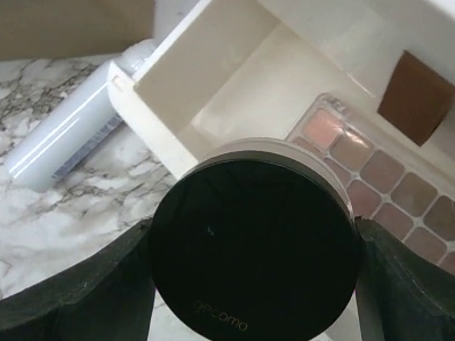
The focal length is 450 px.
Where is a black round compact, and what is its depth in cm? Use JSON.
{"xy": [253, 239], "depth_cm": 12.6}
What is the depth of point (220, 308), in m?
0.132
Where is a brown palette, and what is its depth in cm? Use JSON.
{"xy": [396, 190], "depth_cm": 24.6}
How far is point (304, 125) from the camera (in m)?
0.263
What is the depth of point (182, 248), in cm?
12.9
